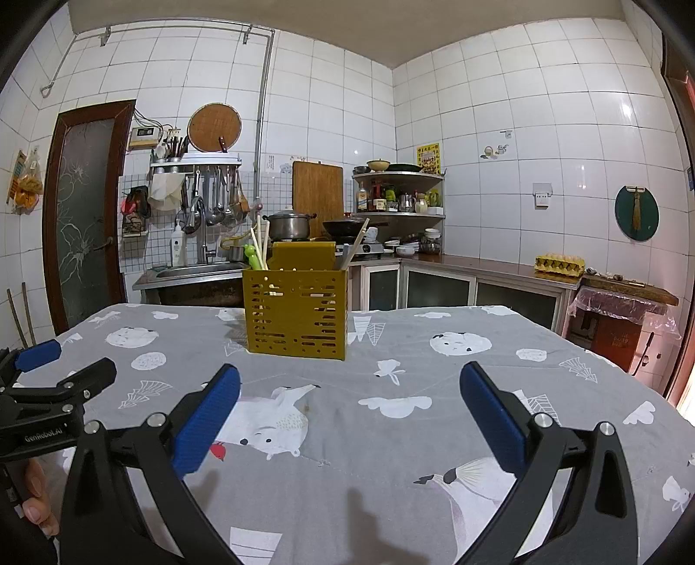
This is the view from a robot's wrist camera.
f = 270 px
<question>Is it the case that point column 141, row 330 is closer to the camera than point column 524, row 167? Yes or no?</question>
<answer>yes</answer>
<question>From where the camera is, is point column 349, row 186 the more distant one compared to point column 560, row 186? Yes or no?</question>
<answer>yes</answer>
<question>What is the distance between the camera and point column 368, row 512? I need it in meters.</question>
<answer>about 0.14 meters</answer>
